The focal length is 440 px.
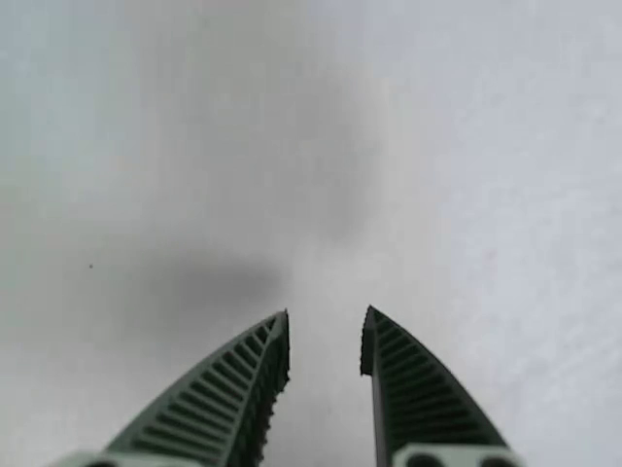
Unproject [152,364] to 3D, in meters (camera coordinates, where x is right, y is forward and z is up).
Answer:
(-0.059, 0.162, -0.047)

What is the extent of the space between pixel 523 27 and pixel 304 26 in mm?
74

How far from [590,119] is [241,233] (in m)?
0.126

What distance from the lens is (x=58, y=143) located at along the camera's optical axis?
0.516 feet

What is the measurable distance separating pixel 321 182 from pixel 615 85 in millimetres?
105

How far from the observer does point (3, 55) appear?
156 mm

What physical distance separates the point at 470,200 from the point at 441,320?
43 mm

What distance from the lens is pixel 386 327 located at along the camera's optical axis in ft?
0.388

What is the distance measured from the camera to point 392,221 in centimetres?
15.4

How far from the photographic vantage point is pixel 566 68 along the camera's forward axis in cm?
14.8

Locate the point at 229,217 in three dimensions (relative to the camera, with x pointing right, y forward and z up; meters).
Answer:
(-0.029, 0.157, 0.006)

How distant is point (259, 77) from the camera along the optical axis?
0.501 feet

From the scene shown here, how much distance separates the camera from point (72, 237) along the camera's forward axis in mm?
159

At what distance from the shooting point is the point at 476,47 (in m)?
0.149

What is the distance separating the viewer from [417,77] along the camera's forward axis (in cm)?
15.0

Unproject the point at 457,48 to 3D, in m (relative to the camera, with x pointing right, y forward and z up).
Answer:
(0.049, 0.149, 0.063)

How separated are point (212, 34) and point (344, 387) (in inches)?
5.23

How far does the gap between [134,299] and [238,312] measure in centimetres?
3.8
